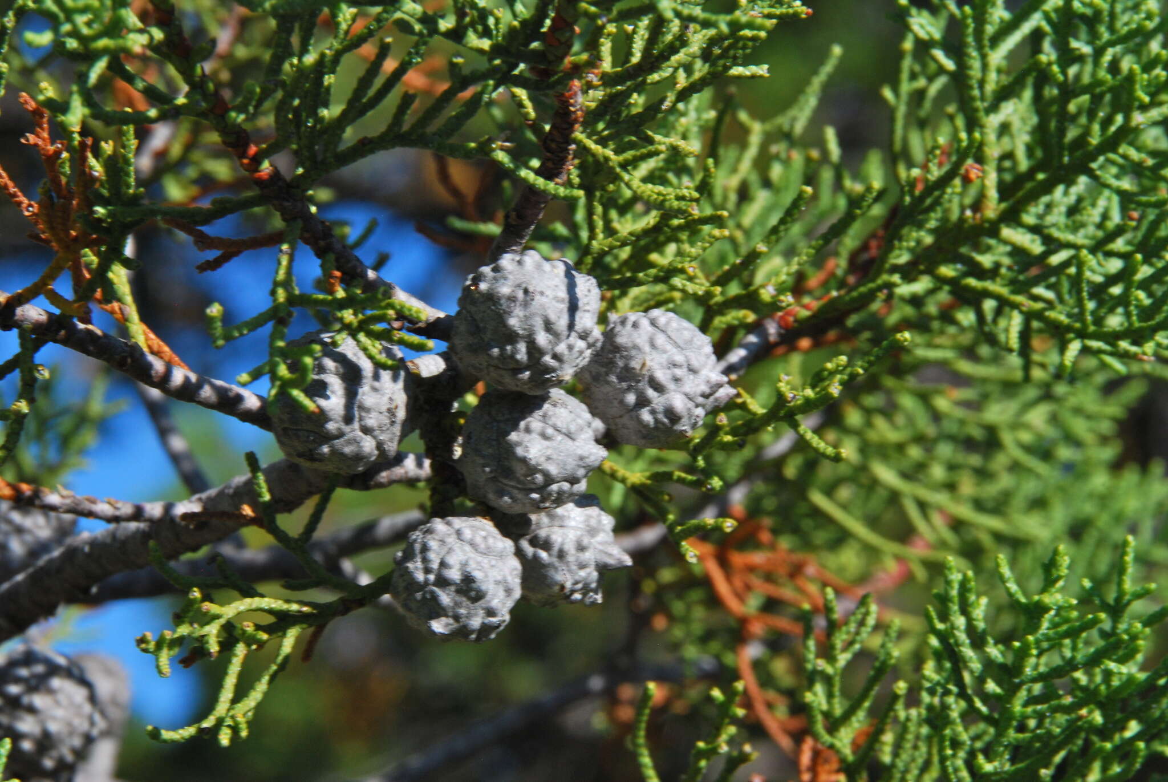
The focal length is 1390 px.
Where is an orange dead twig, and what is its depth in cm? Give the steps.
Location: (762, 704)
Opposite edges: (738, 643), (791, 756)
Span in pixels = sqrt((791 - 738)^2 + (756 - 643)^2) = 125 px
Real span: about 2.5 cm
Depth = focal length * real span / span in pixels = 1390 * 2.5 / 125 = 27.8 cm
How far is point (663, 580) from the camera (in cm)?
30.9
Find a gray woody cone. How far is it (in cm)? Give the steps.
Location: (653, 379)
Opposite edges: (580, 386), (724, 375)
Span in pixels = sqrt((724 - 580)^2 + (386 - 375)^2) = 144 px
Real span: about 2.0 cm
Depth = focal length * real span / span in pixels = 1390 * 2.0 / 144 = 19.3 cm
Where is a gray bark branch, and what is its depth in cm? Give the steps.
Location: (173, 440)
Opposite edges: (141, 384), (201, 491)
Span in pixels = sqrt((201 - 141)^2 + (491 - 384)^2) = 123 px
Real span: about 2.4 cm
Depth = focal length * real span / span in pixels = 1390 * 2.4 / 123 = 27.1 cm
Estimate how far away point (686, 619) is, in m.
0.31
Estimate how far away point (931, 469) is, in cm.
30.6
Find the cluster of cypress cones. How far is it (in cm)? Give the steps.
Location: (514, 436)
Opposite edges: (392, 587), (678, 317)
Span in pixels = sqrt((678 - 392)^2 + (587 - 317)^2) = 393 px
Real span: about 5.3 cm
Depth = focal length * real span / span in pixels = 1390 * 5.3 / 393 = 18.7 cm
